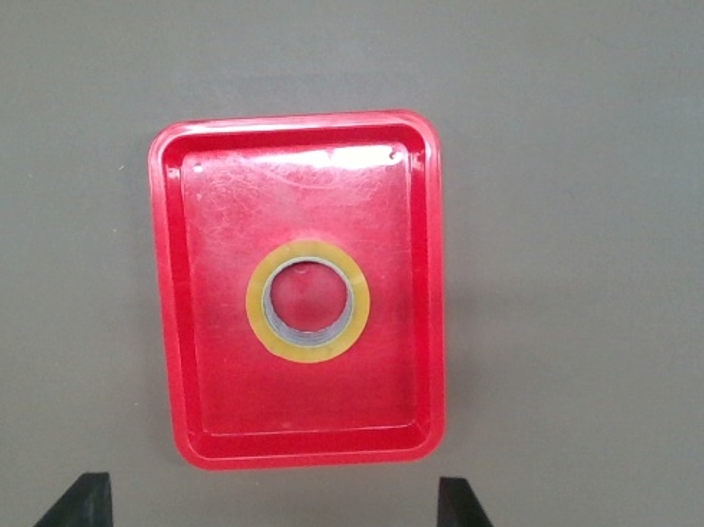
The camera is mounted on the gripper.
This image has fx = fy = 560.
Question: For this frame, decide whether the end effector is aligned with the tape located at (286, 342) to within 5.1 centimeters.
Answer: yes

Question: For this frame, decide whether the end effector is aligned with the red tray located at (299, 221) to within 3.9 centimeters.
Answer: no

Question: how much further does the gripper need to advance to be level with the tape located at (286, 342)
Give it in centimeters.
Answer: 33.8

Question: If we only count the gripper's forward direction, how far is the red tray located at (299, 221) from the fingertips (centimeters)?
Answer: 38.4

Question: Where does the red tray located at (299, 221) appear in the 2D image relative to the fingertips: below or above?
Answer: above

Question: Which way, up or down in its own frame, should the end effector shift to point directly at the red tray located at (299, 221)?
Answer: up

